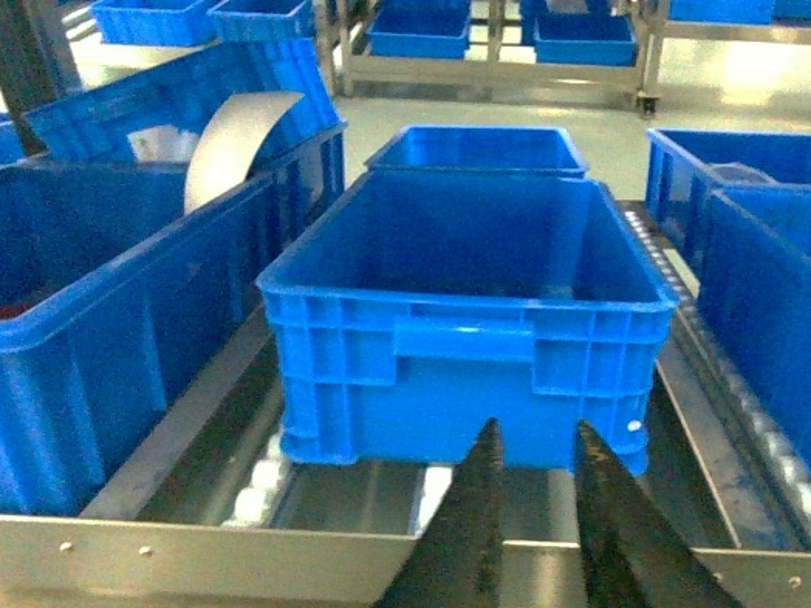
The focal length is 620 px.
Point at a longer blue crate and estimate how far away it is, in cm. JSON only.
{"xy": [420, 341], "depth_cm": 46.0}
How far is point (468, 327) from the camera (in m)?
0.456
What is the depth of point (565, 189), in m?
0.846
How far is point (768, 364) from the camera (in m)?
0.635
